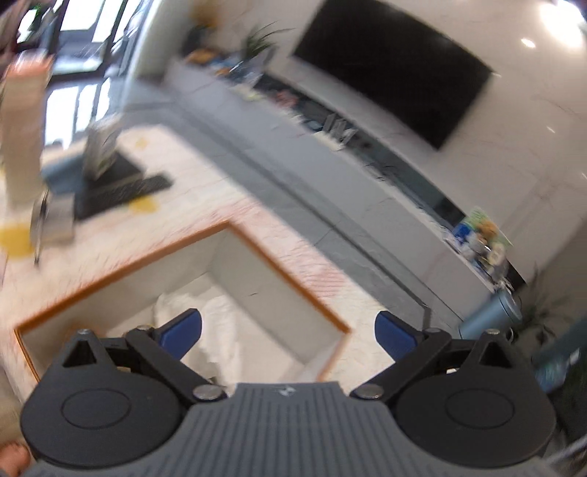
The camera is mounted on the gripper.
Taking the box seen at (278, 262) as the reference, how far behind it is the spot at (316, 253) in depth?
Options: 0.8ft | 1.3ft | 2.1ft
0.8ft
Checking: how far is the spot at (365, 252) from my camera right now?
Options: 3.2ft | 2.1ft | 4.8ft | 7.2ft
4.8ft
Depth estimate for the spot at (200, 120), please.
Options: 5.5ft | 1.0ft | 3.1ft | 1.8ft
5.5ft
